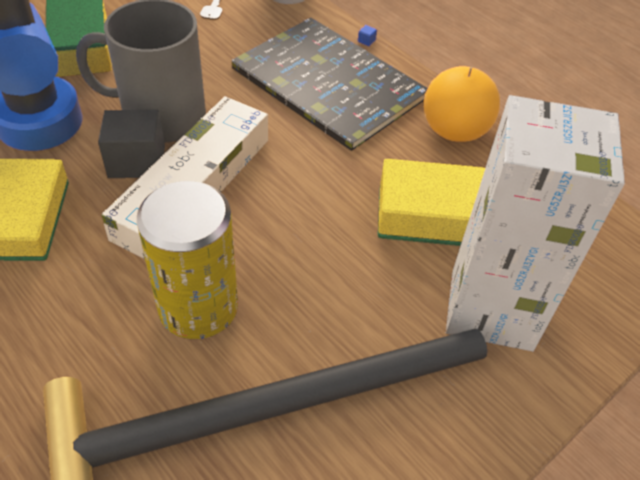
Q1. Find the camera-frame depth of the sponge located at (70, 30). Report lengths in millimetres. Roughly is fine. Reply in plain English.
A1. The depth at the sponge located at (70, 30) is 761 mm.

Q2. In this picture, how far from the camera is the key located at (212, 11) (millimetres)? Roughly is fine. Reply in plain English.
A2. In this image, the depth of the key located at (212, 11) is roughly 858 mm.

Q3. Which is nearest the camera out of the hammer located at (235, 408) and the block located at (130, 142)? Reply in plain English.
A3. In this photo, of the hammer located at (235, 408) and the block located at (130, 142), the one closer to the camera is the hammer.

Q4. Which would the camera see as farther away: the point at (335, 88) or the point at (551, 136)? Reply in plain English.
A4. Between the point at (551, 136) and the point at (335, 88), the one that lies farther from the camera is the point at (335, 88).

